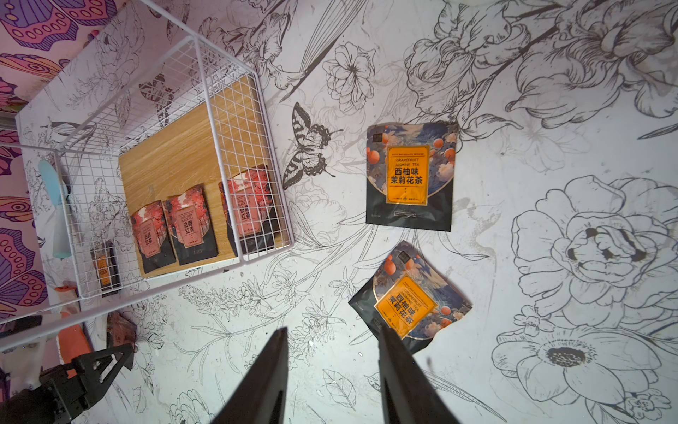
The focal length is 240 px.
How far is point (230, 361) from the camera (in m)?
0.335
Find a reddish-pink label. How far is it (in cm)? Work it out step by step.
Location: (187, 223)
Edge pixels: (183, 208), (193, 245)
Size in the image = √((193 - 183)² + (245 - 208)²) = 38 px
Real size ≈ 4.9 cm
Depth = focal length · real size / size in the image = 240 · 4.9 / 38 = 30.9 cm
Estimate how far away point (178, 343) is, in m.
0.379
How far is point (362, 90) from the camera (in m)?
0.235
